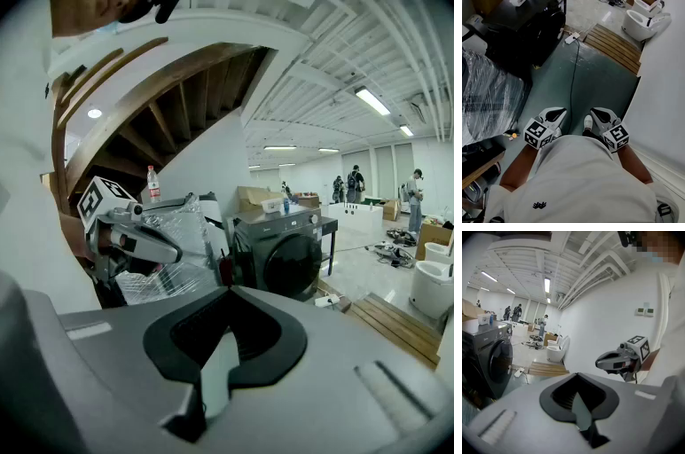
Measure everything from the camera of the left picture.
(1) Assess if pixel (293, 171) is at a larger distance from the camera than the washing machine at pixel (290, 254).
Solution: yes
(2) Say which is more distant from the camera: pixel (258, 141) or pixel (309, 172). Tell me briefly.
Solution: pixel (309, 172)
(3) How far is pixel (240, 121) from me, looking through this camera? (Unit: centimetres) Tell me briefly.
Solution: 190 centimeters or so.
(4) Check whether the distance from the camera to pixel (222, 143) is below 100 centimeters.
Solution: no
